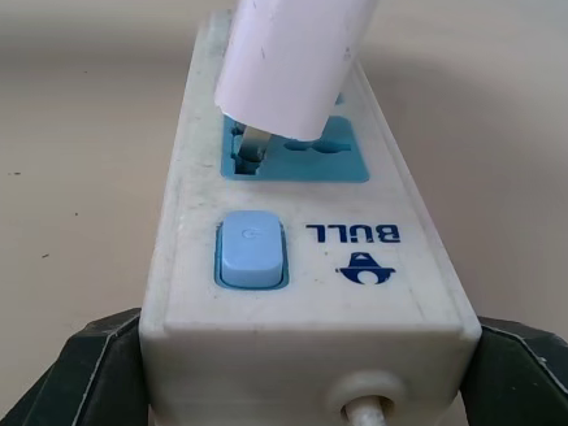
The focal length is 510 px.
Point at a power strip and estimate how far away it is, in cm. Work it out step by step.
Position in the image: (307, 295)
Edges: (158, 234), (463, 292)
Apparent size = √((463 − 158)² + (292 − 234)²) = 310 px
Physical size ≈ 5.3 cm
Distance from the camera = focal length × physical size ÷ apparent size = 510 × 5.3 ÷ 310 = 8.7 cm
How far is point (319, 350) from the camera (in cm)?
8.0
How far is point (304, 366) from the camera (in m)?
0.082
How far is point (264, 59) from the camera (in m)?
0.076
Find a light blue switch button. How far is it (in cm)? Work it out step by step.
Position in the image: (251, 233)
Edges: (221, 250), (282, 250)
Apparent size = 282 − 221 = 61 px
Physical size ≈ 1.0 cm
Distance from the camera = focal length × physical size ÷ apparent size = 510 × 1.0 ÷ 61 = 8.4 cm
